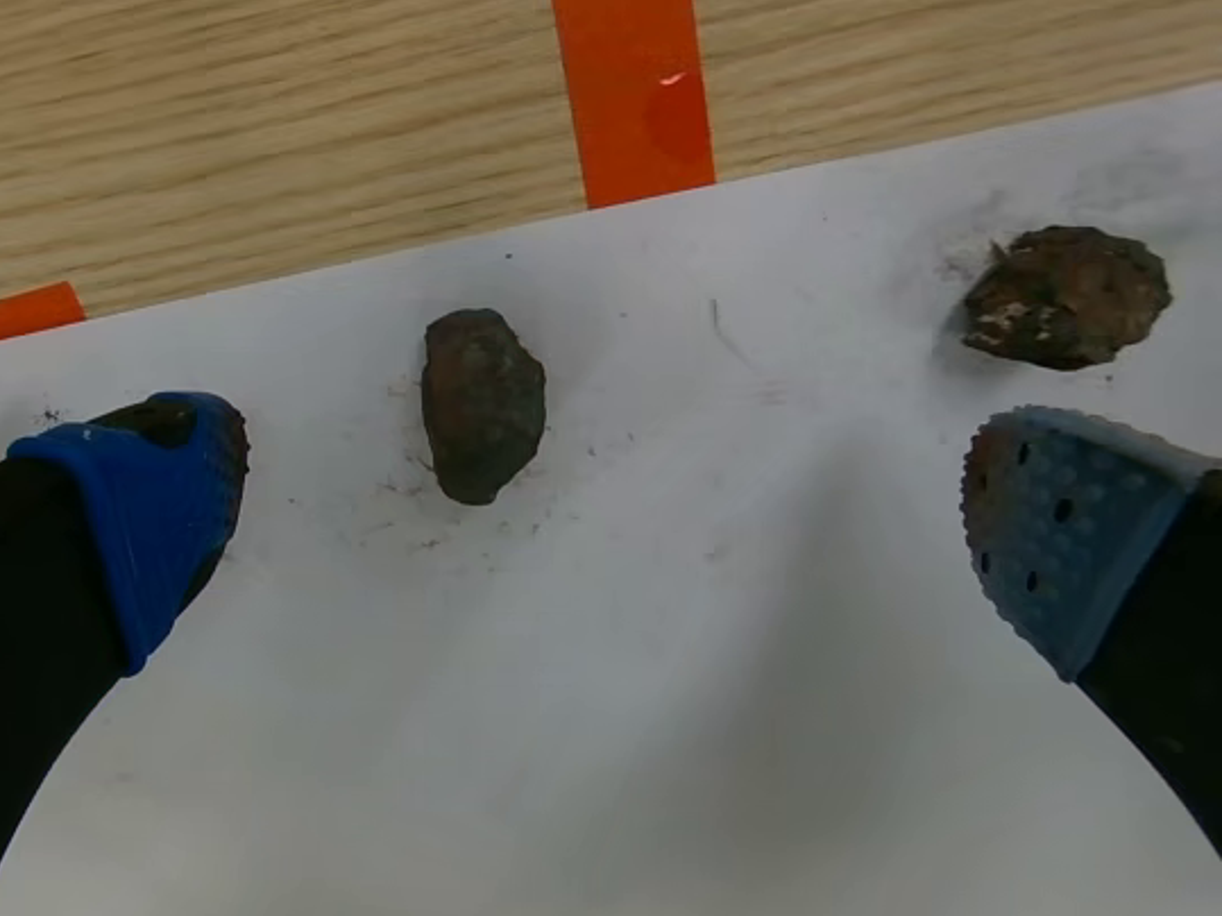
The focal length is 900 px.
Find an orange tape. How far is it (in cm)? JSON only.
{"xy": [622, 23], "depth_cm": 13.0}
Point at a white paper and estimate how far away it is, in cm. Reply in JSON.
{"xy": [679, 774], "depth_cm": 17.6}
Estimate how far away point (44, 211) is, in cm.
13.6
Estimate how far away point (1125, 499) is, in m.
0.08
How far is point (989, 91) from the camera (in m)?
0.14
